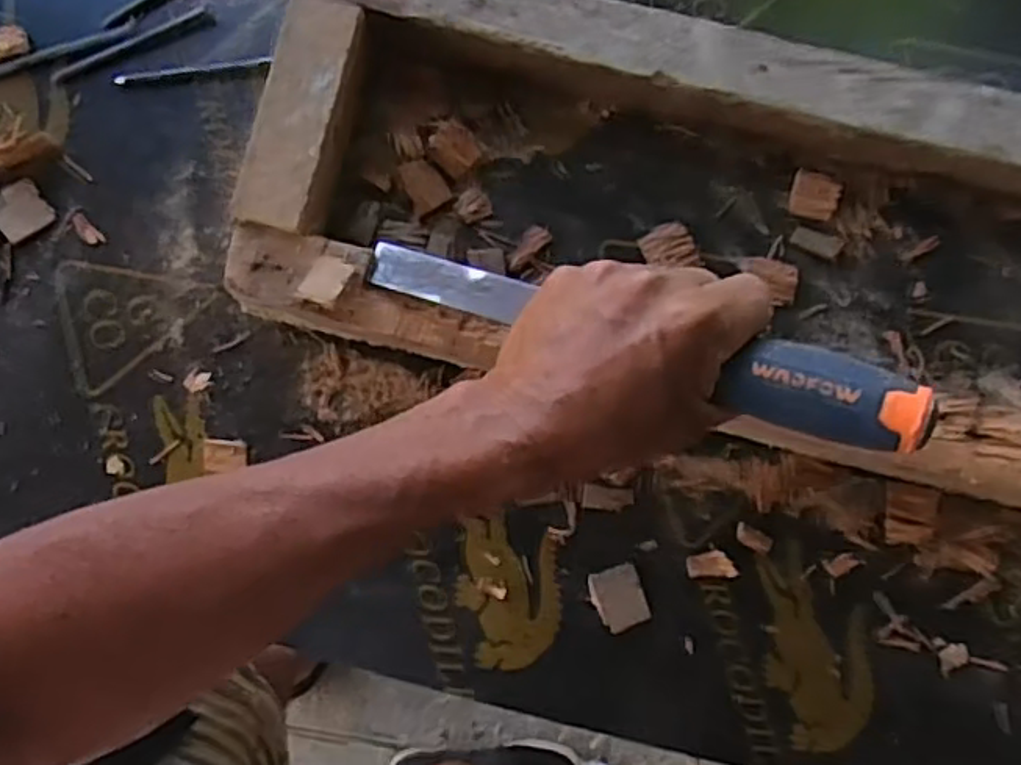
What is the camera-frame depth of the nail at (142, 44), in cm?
52.5
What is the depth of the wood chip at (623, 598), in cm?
47.0
